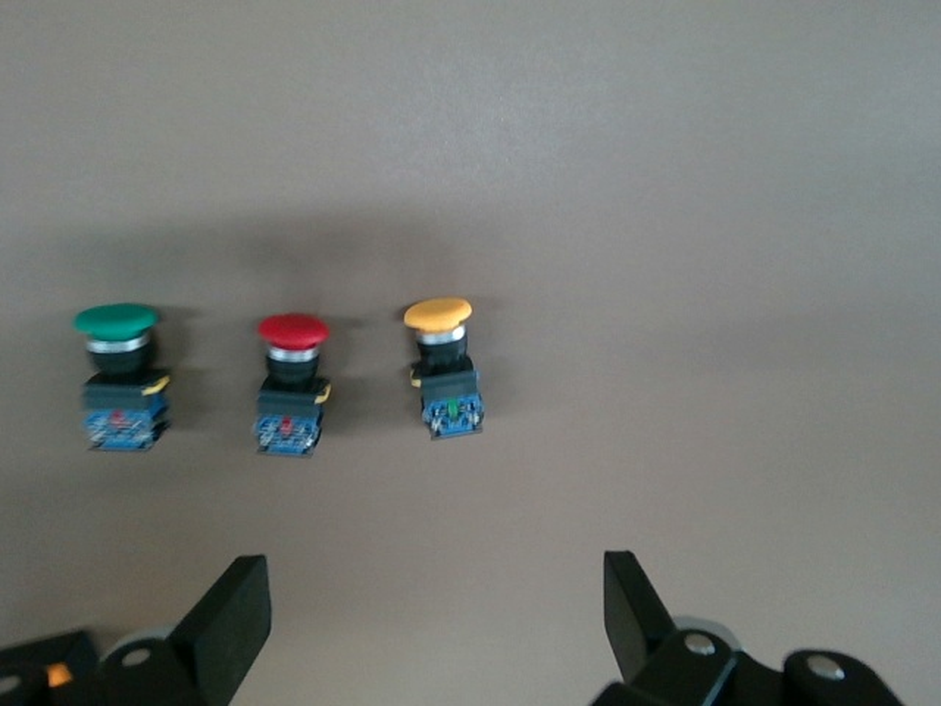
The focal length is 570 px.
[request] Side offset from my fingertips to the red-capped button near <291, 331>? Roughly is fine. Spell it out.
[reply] Left by nine centimetres
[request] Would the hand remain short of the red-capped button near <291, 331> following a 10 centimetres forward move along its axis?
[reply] Yes
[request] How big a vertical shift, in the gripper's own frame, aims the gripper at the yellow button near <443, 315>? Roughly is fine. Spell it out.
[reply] Up by six centimetres
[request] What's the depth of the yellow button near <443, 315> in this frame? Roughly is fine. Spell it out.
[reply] Thirty-two centimetres
